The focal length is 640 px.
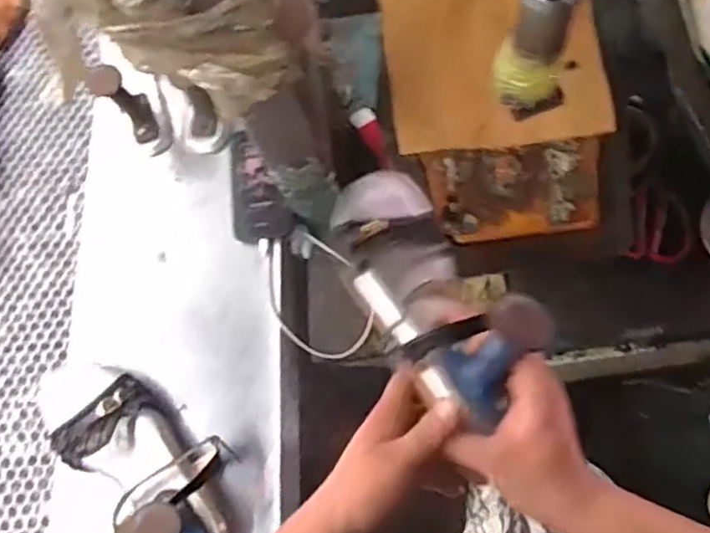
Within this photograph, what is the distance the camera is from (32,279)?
86.6 centimetres

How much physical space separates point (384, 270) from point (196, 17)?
0.232 m

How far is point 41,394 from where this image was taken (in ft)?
2.597

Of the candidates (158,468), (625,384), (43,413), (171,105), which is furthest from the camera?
(625,384)

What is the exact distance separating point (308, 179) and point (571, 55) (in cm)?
30.7

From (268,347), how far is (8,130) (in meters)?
0.480

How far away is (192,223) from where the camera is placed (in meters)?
0.851

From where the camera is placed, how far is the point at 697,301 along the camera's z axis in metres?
0.796

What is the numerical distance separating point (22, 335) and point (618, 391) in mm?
1150

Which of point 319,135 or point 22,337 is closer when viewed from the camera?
point 319,135

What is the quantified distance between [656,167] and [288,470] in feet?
1.911

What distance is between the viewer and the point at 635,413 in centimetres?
138.9

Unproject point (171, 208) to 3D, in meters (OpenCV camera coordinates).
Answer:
(-0.228, -0.075, 0.856)

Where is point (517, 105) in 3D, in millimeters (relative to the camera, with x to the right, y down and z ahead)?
(129, -128, 490)

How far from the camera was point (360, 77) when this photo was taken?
92.4 cm

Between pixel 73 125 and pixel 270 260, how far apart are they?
363 mm

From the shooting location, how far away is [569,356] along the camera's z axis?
956mm

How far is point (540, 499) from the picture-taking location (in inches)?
16.49

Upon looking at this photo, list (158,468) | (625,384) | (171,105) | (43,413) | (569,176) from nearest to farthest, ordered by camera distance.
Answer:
1. (569,176)
2. (158,468)
3. (43,413)
4. (171,105)
5. (625,384)

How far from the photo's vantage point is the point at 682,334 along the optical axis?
87.1 cm

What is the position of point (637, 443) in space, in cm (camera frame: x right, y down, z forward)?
(64.2, 39.8, 139.6)

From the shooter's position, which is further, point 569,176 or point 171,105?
point 171,105

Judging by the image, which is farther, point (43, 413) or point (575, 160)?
point (43, 413)
